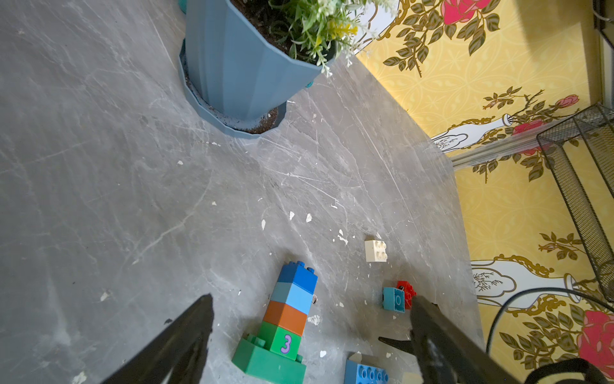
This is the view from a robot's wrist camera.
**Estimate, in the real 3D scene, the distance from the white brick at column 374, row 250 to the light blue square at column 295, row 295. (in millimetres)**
It's about 176 millimetres.

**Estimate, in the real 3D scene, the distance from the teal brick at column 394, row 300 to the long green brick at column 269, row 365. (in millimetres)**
It's about 231 millimetres.

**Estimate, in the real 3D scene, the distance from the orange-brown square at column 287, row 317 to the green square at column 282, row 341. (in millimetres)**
It's about 19 millimetres.

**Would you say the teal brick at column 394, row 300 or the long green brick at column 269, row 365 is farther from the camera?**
My answer is the teal brick.

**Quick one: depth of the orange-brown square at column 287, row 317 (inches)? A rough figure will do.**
That's 8 inches.

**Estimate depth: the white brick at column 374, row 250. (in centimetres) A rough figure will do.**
Estimated at 35 centimetres.

